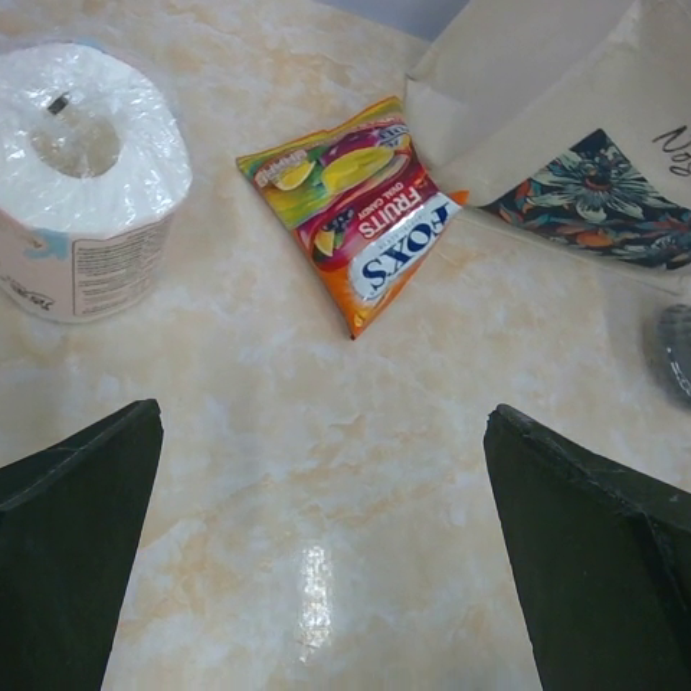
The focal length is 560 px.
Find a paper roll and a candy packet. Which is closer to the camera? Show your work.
Paper roll: pixel (69, 150), depth ≈ 25.3 cm
Candy packet: pixel (351, 187), depth ≈ 38.8 cm
Comparison: 25.3 < 38.8
Answer: paper roll
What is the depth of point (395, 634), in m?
0.353
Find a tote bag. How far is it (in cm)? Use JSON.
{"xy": [601, 125], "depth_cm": 36.5}
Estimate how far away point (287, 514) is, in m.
0.351
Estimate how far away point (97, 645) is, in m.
0.110
